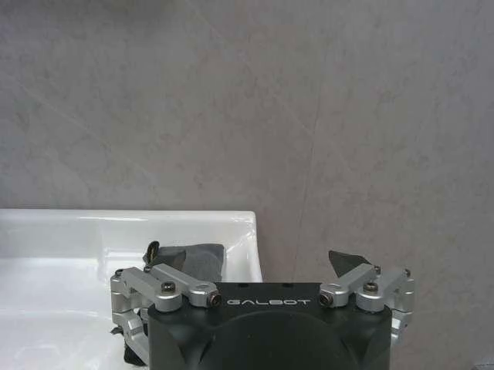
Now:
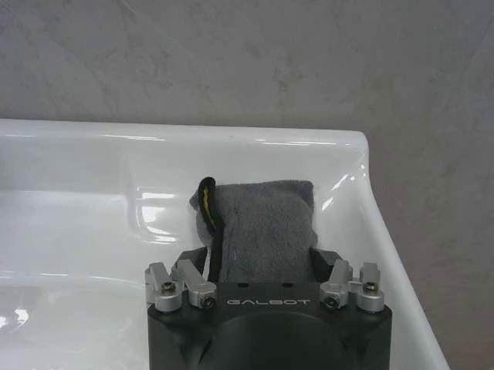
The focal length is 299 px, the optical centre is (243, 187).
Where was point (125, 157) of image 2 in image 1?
[98, 231]
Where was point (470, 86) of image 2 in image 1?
[313, 182]
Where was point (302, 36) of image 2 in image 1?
[207, 158]
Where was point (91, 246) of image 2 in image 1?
[69, 292]
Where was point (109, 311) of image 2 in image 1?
[77, 334]
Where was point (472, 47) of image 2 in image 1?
[305, 162]
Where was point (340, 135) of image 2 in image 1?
[238, 214]
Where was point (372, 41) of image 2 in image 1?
[248, 160]
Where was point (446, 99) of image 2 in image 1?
[302, 190]
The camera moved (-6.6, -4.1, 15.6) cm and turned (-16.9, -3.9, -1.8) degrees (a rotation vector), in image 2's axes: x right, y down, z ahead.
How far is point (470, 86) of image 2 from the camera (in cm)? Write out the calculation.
Match in image 1: (313, 182)
Lens distortion: small
With the camera's turn undone = (313, 182) rotated by (16.9, 3.9, 1.8) degrees = (341, 92)
Parallax in x = 341 - 470 = -129 px
Pixels from centre = 341 - 243 = 98 px
Depth = (focal length * move right - pixels from centre * move ahead) / parallax = (299 * (-6.6) - 98 * 15.6) / (-129) = (-1973.4 - 1528.8) / (-129) = -3502.2 / (-129) = 27.1 cm
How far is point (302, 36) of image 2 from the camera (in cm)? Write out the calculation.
Match in image 1: (207, 158)
Lens distortion: small
With the camera's turn undone = (207, 158) rotated by (16.9, 3.9, 1.8) degrees = (228, 63)
Parallax in x = 228 - 302 = -74 px
Pixels from centre = 228 - 243 = -15 px
Depth = (focal length * move right - pixels from centre * move ahead) / parallax = (299 * (-6.6) - (-15) * 15.6) / (-74) = (-1973.4 - (-234)) / (-74) = -1739.4 / (-74) = 23.5 cm
